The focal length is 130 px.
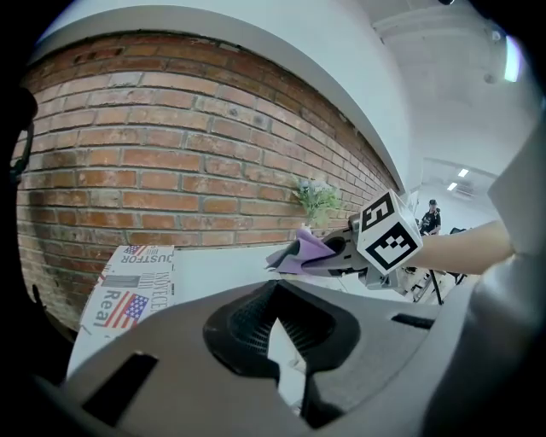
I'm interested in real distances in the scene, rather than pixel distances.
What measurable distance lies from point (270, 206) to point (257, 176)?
0.126 m

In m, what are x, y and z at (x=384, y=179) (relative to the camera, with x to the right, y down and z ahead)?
(1.183, -0.410, 1.107)

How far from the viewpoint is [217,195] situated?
37.8cm

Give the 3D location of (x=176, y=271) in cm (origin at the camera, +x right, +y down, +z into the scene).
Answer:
(-25.2, 14.0, 27.2)

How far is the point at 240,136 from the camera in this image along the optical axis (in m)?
0.355

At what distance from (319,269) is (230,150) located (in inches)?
15.36

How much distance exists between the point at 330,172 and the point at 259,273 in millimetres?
576

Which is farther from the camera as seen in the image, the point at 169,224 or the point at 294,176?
the point at 294,176

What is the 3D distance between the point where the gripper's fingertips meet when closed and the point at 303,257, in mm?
115

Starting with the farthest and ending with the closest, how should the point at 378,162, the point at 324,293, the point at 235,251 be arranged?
the point at 378,162
the point at 235,251
the point at 324,293

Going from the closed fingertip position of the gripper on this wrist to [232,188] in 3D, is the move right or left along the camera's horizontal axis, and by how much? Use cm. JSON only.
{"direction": "left", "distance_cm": 14.1}

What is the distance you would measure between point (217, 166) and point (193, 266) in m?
0.298

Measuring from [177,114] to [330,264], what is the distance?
0.507 m

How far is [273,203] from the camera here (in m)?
0.490

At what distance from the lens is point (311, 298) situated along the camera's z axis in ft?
0.232

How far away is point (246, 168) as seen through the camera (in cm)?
39.9

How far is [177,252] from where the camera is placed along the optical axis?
345 millimetres

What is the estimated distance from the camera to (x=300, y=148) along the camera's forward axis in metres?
0.478

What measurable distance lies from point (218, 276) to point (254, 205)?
260 mm

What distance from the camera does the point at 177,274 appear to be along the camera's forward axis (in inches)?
10.46

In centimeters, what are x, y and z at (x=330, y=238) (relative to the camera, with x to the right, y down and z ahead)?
(11.1, 4.1, 23.9)

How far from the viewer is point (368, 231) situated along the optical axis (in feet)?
0.454

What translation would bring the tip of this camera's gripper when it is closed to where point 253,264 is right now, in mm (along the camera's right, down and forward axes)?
(-72, 94, 282)

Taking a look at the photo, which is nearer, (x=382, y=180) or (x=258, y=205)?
(x=258, y=205)

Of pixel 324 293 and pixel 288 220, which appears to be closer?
pixel 324 293

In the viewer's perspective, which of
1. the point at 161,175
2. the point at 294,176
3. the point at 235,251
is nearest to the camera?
the point at 161,175

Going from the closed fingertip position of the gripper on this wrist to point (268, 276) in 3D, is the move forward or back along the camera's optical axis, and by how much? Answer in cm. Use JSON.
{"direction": "forward", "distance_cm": 24.2}
